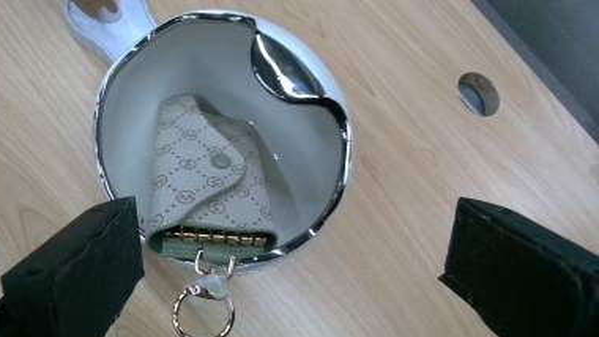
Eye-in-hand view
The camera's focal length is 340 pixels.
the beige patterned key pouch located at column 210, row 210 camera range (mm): 163
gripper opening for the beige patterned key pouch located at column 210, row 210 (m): 0.06
